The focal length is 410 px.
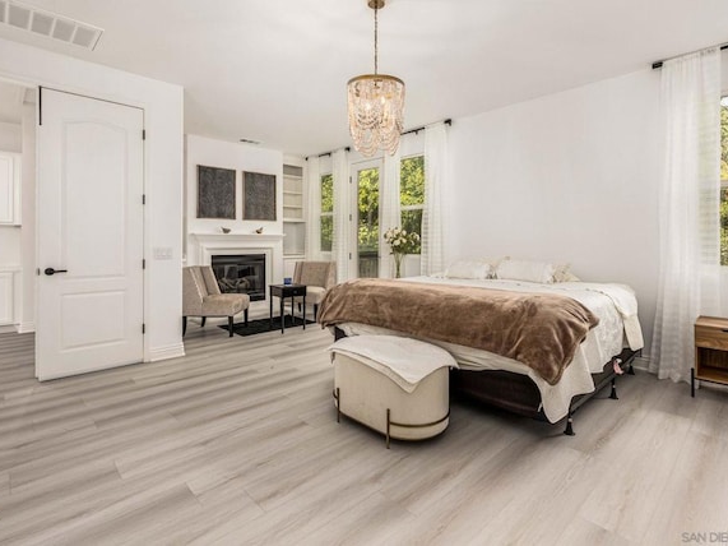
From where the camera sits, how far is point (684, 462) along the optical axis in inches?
85.7

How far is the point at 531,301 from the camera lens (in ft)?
8.47

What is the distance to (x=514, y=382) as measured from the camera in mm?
2518

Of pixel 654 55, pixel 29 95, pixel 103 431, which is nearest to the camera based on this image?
pixel 103 431

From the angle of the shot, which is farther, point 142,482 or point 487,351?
point 487,351

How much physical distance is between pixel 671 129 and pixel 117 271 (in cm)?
520

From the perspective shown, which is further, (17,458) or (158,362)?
(158,362)

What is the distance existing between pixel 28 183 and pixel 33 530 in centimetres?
469

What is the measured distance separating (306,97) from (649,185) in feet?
11.8

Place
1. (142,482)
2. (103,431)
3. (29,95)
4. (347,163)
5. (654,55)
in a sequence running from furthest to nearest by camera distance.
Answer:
(347,163)
(29,95)
(654,55)
(103,431)
(142,482)

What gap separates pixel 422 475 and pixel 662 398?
87.8 inches

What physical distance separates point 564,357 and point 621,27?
2581mm

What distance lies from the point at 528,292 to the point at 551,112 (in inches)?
96.1

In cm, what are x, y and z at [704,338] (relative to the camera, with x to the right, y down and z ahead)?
(254, 49, 299)

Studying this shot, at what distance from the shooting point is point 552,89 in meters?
4.27

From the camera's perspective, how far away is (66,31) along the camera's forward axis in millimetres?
3135

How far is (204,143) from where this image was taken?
6.39 m

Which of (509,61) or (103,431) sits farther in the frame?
(509,61)

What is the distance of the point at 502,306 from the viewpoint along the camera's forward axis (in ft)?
8.65

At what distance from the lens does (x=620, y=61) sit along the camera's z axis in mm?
3619

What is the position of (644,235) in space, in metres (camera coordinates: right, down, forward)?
(2.66, -0.36, 3.80)

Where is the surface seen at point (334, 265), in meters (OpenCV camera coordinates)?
(-0.46, -0.11, 6.39)

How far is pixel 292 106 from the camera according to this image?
4884mm
